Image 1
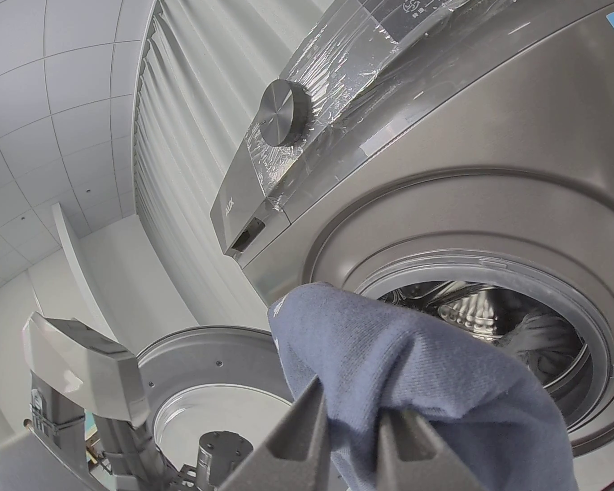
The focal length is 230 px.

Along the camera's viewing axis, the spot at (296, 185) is twenty-three centimetres out.
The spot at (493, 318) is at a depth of forty-five centimetres.
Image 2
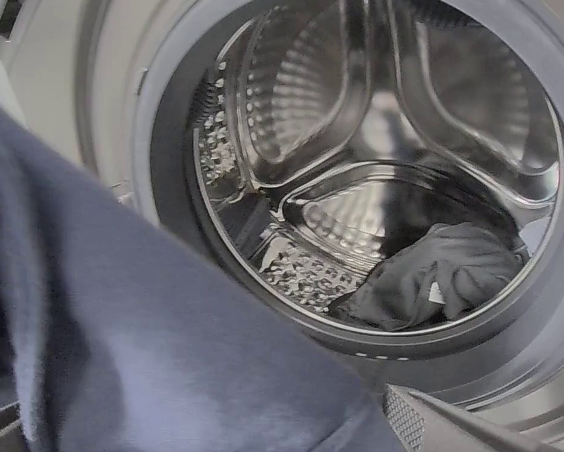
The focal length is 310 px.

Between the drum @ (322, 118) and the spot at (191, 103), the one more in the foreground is the spot at (191, 103).
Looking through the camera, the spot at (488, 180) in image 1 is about twelve centimetres away.
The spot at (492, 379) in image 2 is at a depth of eighteen centimetres.
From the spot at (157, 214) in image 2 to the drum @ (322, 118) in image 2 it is twenty-nine centimetres.
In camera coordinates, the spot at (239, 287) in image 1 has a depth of one hundred eighty-one centimetres.
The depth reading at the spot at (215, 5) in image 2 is fourteen centimetres.
